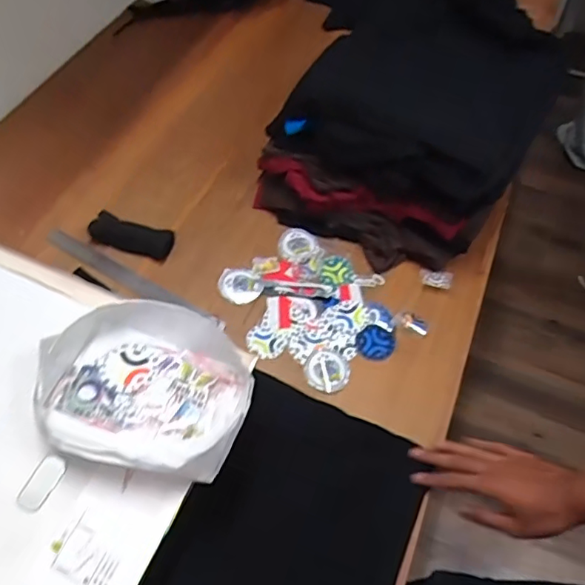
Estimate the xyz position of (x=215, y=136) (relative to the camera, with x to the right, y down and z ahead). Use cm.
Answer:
(-19.4, -39.4, 140.6)

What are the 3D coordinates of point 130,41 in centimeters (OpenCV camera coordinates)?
(-38.9, -60.4, 133.8)

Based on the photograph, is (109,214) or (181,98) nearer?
(109,214)

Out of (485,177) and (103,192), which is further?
(103,192)

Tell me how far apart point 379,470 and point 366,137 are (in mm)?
447

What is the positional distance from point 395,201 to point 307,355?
0.845 feet

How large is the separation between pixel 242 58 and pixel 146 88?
329 mm

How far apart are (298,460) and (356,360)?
156 mm

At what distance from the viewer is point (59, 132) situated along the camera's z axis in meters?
0.939

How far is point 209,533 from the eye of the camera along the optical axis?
68.4 cm

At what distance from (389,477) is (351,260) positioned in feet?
1.096

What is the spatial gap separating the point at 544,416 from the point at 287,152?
121.1cm

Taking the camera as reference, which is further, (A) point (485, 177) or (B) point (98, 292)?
(A) point (485, 177)

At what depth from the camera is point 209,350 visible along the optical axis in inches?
22.41

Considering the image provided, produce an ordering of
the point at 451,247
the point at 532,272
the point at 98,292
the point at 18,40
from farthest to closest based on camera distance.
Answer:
the point at 532,272
the point at 18,40
the point at 451,247
the point at 98,292

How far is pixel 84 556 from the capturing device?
46.8cm

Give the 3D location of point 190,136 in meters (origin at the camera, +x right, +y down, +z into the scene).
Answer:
(-0.258, -0.395, 1.412)

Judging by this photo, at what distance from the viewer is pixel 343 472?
694mm

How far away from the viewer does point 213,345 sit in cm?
56.8

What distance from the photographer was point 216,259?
869mm

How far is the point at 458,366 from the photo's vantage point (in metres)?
0.769

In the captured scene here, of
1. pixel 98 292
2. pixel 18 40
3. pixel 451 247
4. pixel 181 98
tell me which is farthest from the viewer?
pixel 18 40

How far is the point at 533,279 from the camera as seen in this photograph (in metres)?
1.913
